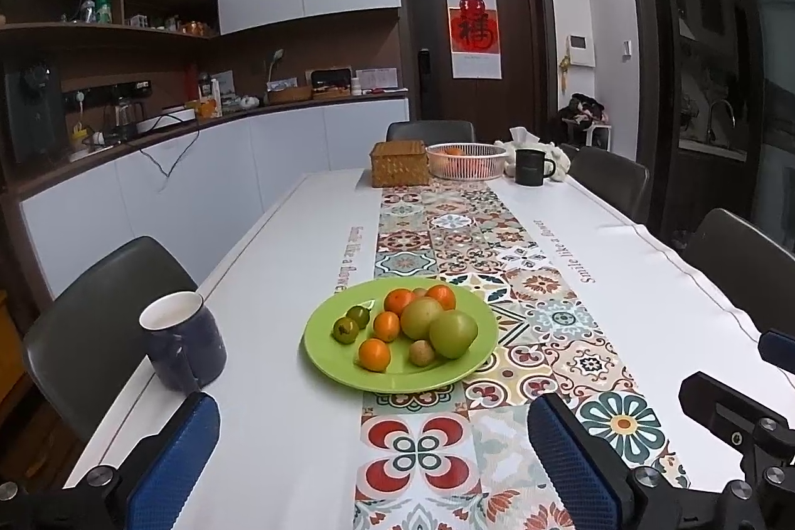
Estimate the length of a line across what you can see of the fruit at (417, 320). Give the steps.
Physical size ~ 5.0 cm
Edge pixels: (406, 337), (432, 298)
Size in pixels = sqrt((432 - 406)**2 + (337 - 298)**2) = 47 px
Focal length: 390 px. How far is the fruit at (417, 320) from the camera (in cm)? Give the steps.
Depth = focal length * physical size / size in pixels = 390 * 5.0 / 47 = 41.5 cm
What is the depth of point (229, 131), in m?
1.686
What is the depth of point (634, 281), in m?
0.505
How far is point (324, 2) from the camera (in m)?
1.602
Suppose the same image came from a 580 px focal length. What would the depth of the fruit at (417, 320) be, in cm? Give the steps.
Depth = focal length * physical size / size in pixels = 580 * 5.0 / 47 = 61.7 cm
